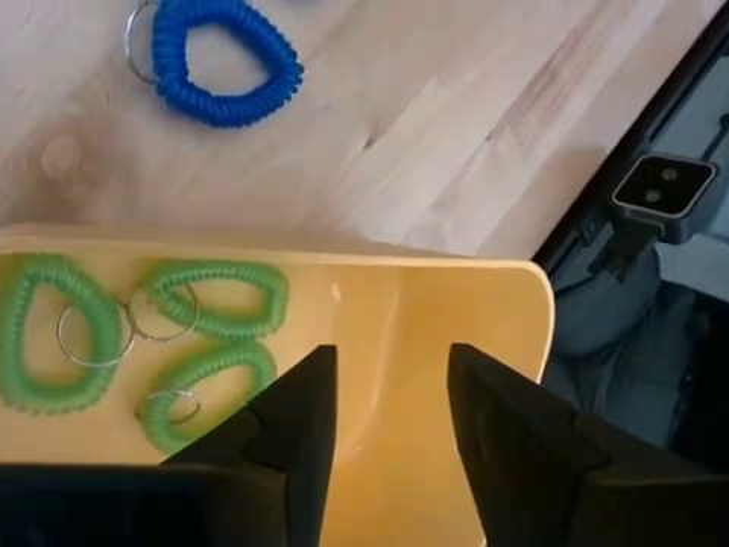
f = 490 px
Q1. How far away from the viewer does the spot at (x=603, y=259) sit?
A1. 31.4 cm

Q2. Which of the spot at (x=20, y=93) and the spot at (x=559, y=211) is at the greater distance from the camera?
A2. the spot at (x=559, y=211)

Q3. Please give distance of the spot at (x=96, y=221) from the spot at (x=559, y=211).
A3. 26.4 cm

Q4. What's the depth of the spot at (x=135, y=360) in this frame?
A4. 17.8 cm

Q5. Would the spot at (x=257, y=450) be farther from the viewpoint than the spot at (x=96, y=221)? Yes or no?
A5. no

Q6. What is the distance between the spot at (x=295, y=502) and the spot at (x=257, y=450), measured point to point?
A6. 1.1 cm

